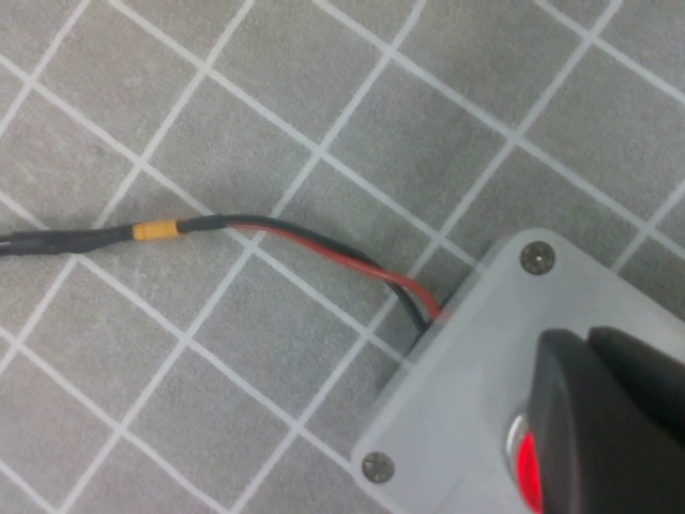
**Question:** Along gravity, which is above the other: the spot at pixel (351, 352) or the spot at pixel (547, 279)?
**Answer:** the spot at pixel (547, 279)

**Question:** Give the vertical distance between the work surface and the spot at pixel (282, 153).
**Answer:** 0.0 centimetres

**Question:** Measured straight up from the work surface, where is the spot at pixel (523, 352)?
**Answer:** 6.6 centimetres

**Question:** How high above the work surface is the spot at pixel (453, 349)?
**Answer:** 6.3 centimetres

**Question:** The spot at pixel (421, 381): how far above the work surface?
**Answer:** 6.3 centimetres

